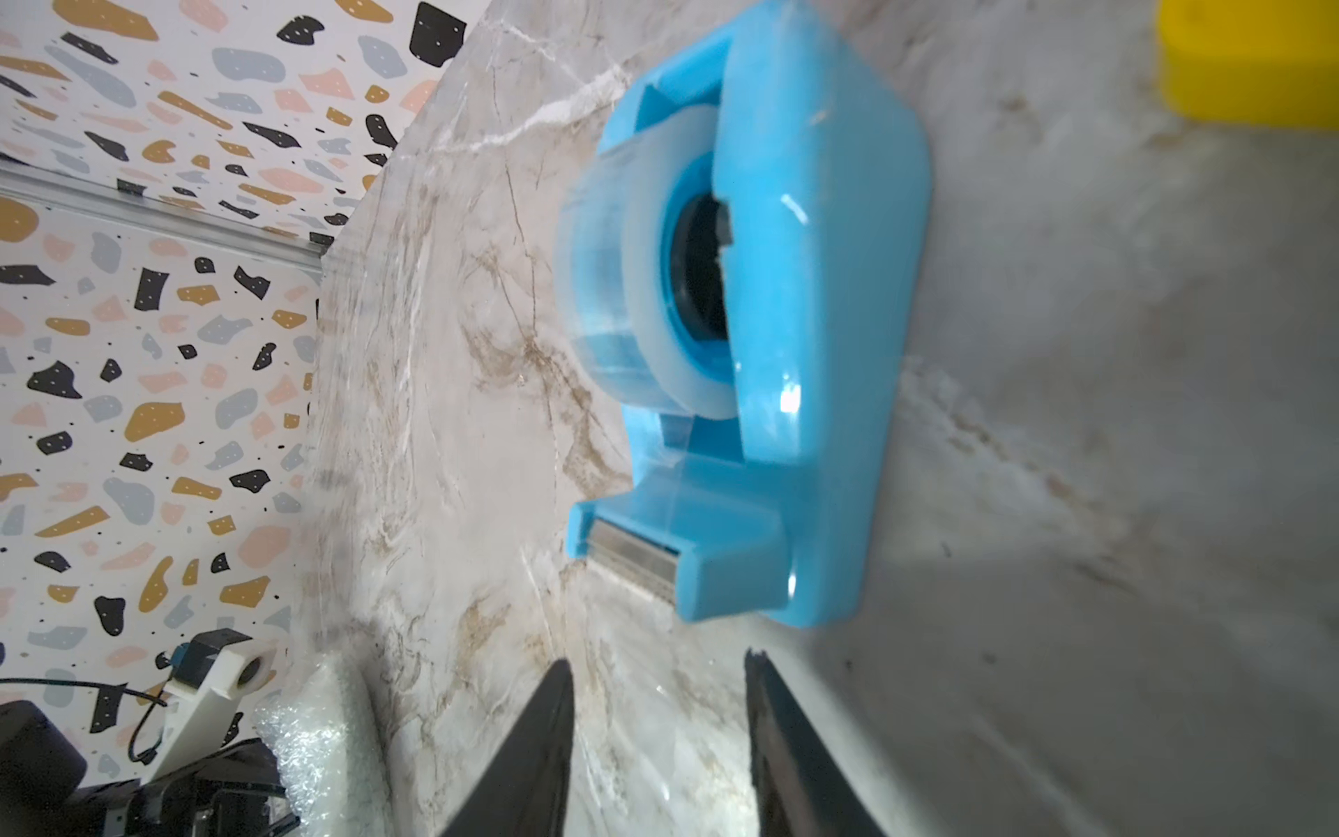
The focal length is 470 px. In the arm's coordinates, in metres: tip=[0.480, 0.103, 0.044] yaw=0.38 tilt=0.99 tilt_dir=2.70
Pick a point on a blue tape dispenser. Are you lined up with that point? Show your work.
Blue tape dispenser: at (784, 326)
Where the gripper would land if it went straight down: (739, 658)
Gap right in the picture ≈ 0.039 m
Gap up in the picture ≈ 0.058 m
Picture right, in the arm's axes = (cos(yaw), sin(yaw)) = (cos(0.38), sin(0.38)) = (0.929, 0.371)
Picture up, in the arm's axes = (-sin(yaw), cos(yaw)) = (-0.371, 0.929)
Move = gap right · picture right + gap up · picture up = 0.039 · (0.929, 0.371) + 0.058 · (-0.371, 0.929) = (0.015, 0.068) m
Target = tip + move = (0.480, 0.103) + (0.015, 0.068) = (0.495, 0.171) m
Length of the move = √(0.015² + 0.068²) = 0.070 m
Lined up (within 0.02 m)? 0.070 ≥ 0.02, so no
